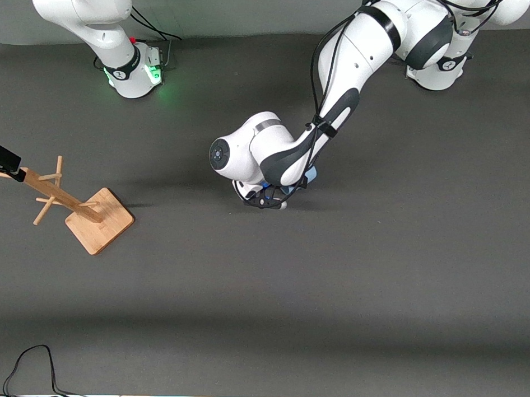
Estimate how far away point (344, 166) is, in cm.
114.5
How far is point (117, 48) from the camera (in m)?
1.08
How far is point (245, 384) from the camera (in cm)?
94.2
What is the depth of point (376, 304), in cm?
99.7
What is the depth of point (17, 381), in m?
0.96
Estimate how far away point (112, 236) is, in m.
1.08
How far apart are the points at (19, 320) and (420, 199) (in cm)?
120.0
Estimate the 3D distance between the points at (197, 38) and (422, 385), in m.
1.32
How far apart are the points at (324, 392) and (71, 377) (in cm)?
66.5
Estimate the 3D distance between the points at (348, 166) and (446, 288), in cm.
44.6
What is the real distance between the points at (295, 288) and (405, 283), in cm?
30.4
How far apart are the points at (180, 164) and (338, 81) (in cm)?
64.3
